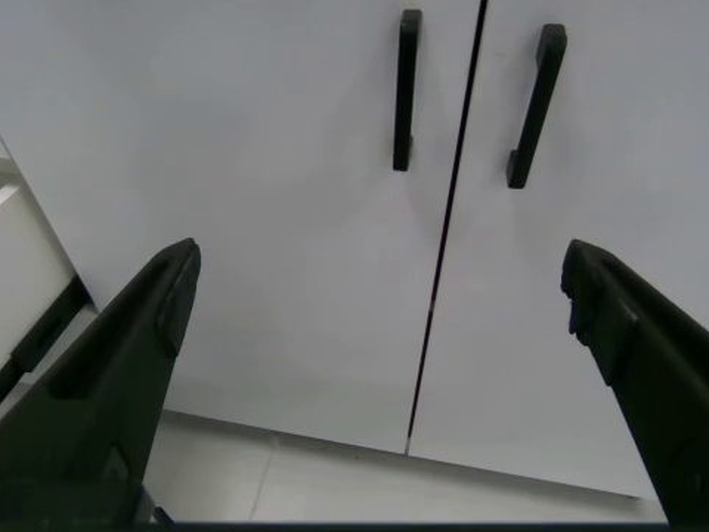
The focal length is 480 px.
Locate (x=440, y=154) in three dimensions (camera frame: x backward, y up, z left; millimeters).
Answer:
(-339, 78, -61)

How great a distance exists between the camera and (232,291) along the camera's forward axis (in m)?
0.493

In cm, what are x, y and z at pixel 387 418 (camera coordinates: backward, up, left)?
(-60.4, -19.3, -4.1)

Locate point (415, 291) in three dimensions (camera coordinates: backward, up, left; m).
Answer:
(-0.438, -0.024, -0.055)

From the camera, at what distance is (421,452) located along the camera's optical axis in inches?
25.66

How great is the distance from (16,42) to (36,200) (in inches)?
7.42

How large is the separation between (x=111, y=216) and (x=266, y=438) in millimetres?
478

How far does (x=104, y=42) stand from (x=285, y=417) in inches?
19.41

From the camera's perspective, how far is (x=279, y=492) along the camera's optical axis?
732mm

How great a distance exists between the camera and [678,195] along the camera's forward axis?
0.326 m

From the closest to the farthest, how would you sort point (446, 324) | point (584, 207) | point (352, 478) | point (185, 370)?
point (584, 207)
point (446, 324)
point (185, 370)
point (352, 478)

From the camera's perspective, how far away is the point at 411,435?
0.621 metres

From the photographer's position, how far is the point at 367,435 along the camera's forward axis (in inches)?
25.24

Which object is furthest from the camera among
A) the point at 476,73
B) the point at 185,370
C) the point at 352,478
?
the point at 352,478

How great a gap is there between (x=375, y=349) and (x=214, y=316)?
0.180 metres

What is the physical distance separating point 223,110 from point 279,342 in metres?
0.273

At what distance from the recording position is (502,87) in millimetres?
299

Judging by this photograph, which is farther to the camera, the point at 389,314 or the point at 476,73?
the point at 389,314

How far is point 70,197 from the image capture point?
44.7 centimetres

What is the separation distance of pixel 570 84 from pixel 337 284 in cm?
25.3

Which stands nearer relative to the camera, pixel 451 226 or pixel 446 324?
pixel 451 226

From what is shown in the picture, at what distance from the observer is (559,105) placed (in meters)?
0.300

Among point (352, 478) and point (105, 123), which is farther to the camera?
point (352, 478)
